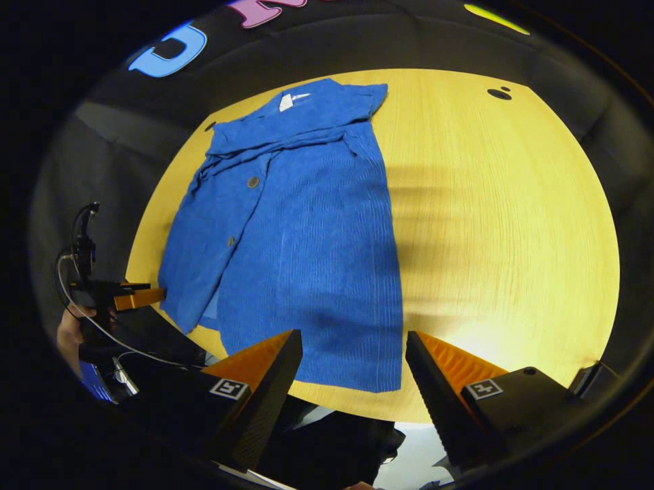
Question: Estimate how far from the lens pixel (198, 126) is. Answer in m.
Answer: 0.728 m

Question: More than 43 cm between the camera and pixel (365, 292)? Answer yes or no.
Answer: no

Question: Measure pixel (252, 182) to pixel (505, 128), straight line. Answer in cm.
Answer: 43.4 cm

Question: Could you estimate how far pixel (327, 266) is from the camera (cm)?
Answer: 23.4 cm

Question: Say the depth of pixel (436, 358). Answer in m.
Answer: 0.094 m

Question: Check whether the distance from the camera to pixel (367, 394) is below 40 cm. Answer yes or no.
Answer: yes

